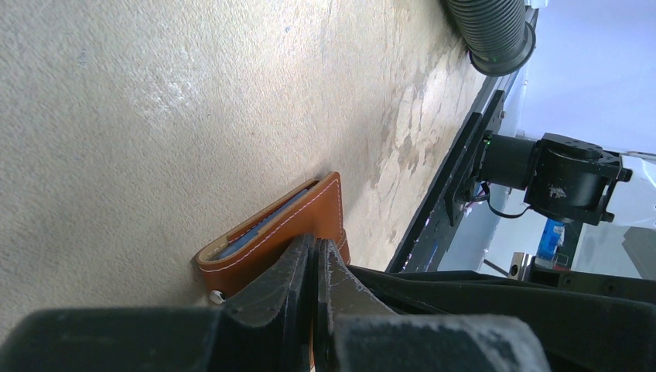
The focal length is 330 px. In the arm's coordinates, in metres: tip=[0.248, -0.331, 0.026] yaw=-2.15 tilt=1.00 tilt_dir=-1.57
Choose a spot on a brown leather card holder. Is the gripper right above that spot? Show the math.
Brown leather card holder: at (242, 253)
Spot straight below the gripper: (315, 243)
Error right in the picture ≈ -0.035 m
Error up in the picture ≈ 0.010 m (as if seen from straight overhead; perspective puts the point's pixel below the landing spot)
Picture right, in the arm's axes = (cos(yaw), sin(yaw)) = (cos(-2.15), sin(-2.15)) = (-0.547, -0.837)
Picture up, in the arm's axes = (-sin(yaw), cos(yaw)) = (0.837, -0.547)
Move = error right * picture right + error up * picture up = -0.035 * (-0.547, -0.837) + 0.010 * (0.837, -0.547) = (0.028, 0.024) m
Goal = tip + move = (0.248, -0.331) + (0.028, 0.024) = (0.276, -0.307) m
Distance to move = sqrt(0.028^2 + 0.024^2) = 0.037 m
Lined up (within 0.02 m)? 0.037 >= 0.02, so no
